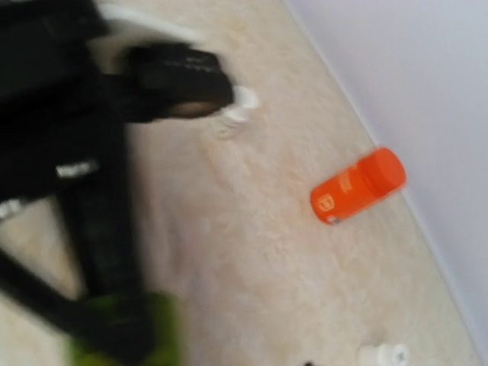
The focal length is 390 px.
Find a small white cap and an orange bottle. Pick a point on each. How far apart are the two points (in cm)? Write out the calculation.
Small white cap: at (385, 354), depth ≈ 37.1 cm
Orange bottle: at (377, 175), depth ≈ 38.9 cm
Gap in the image plane ≈ 18.6 cm
Depth gap = 38.9 - 37.1 = 1.8 cm
Straight-line distance = sqrt(gap in the image plane^2 + depth gap^2) = sqrt(18.6^2 + 1.8^2) = 18.7 cm
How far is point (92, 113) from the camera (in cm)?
10.3
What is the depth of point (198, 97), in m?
0.159
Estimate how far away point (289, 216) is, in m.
0.438
